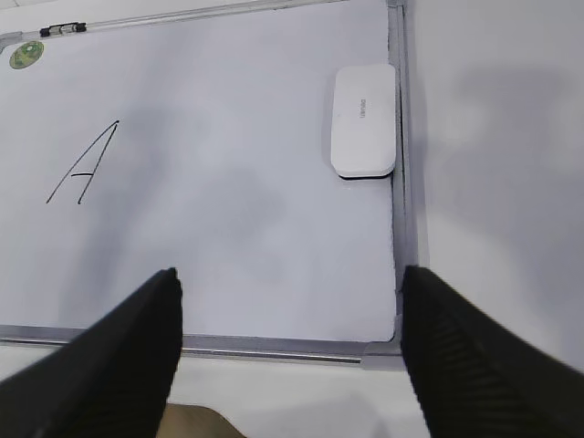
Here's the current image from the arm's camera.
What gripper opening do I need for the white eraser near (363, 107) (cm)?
6.0 cm
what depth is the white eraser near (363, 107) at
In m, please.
0.443 m
